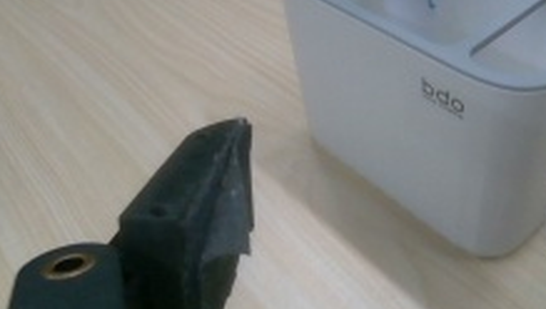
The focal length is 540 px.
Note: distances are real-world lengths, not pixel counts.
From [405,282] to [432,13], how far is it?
126mm

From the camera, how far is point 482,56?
195 millimetres

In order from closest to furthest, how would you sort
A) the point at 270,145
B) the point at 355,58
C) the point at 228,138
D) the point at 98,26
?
1. the point at 228,138
2. the point at 355,58
3. the point at 270,145
4. the point at 98,26

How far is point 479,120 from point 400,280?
0.10 metres

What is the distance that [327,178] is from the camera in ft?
1.00

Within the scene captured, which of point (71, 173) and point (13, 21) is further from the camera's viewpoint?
point (13, 21)

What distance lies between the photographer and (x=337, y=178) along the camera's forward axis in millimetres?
304

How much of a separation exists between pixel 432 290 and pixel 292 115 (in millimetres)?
143

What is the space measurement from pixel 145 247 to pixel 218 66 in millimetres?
330

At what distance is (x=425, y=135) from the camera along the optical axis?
22.2cm

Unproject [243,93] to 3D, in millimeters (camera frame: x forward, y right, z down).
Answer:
(366, -19, -41)

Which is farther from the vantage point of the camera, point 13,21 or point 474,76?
point 13,21

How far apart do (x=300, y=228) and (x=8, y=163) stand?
19.0cm

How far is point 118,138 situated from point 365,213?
16.6cm

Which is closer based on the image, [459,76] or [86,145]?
[459,76]

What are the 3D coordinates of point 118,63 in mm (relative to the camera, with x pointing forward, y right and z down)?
(411, -111, -67)

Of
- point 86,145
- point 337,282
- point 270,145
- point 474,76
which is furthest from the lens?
point 86,145

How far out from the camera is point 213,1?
1.497 feet

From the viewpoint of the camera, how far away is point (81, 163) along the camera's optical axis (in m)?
0.34

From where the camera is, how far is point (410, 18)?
233 millimetres

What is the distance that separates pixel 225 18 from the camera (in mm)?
435

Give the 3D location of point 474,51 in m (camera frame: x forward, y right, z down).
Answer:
(0.191, 0.075, -0.038)

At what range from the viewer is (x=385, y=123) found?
24.3cm
